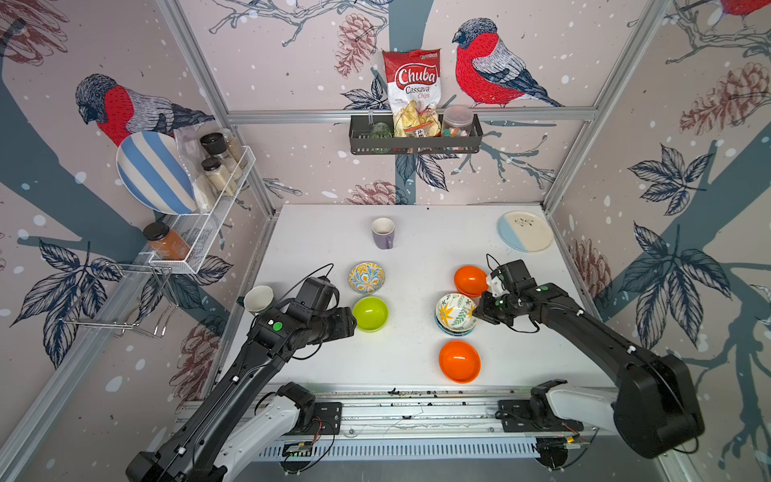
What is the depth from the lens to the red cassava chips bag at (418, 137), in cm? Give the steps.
Actual size ≈ 14.2 cm
Opposite edges: (395, 137), (440, 137)
Apparent size = 440 − 395 = 45 px
Focal length ≈ 290 px
Distance from the camera = focal length × actual size / apparent size = 290 × 14.2 / 45 = 91.5 cm
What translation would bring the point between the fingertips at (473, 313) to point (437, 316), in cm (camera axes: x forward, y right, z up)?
-1.1, -10.6, -0.5
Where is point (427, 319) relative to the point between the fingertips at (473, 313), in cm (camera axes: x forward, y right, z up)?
7.5, -12.3, -3.8
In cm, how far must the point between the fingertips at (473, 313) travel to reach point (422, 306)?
17.1
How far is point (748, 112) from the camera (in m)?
0.560
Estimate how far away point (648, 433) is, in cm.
40.1
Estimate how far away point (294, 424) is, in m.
0.635
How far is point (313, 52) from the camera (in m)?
0.830
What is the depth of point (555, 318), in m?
0.565
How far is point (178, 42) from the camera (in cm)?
76.2
